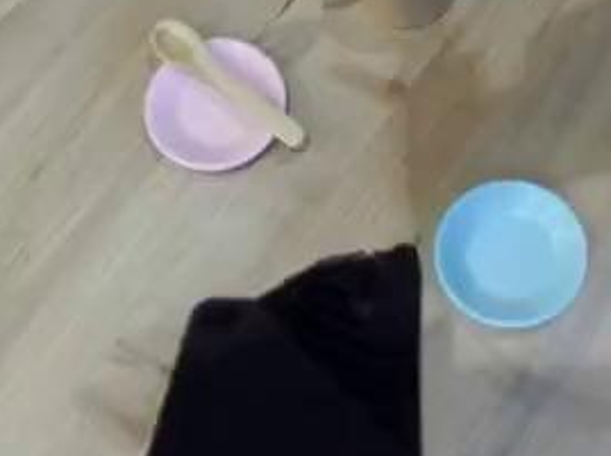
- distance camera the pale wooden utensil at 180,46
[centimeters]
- 46.7 cm.
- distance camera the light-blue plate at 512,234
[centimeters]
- 43.9 cm.
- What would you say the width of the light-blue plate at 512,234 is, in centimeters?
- 7.9 cm.
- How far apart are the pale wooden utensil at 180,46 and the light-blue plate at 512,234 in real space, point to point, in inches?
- 8.4 in.
